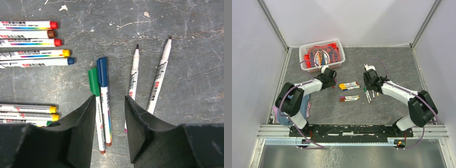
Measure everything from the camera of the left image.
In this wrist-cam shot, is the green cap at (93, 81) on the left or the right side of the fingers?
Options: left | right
left
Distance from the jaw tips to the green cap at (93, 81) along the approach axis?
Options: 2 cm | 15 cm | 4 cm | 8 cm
4 cm
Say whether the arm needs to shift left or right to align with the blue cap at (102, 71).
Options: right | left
left
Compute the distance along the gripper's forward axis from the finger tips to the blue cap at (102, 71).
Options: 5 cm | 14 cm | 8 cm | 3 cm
5 cm
